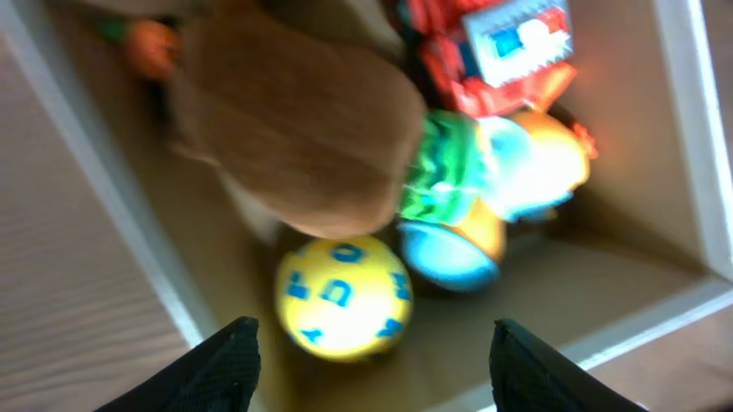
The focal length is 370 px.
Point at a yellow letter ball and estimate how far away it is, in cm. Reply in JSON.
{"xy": [341, 287], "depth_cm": 15.9}
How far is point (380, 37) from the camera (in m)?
0.195
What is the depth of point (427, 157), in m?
0.147
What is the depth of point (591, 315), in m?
0.159
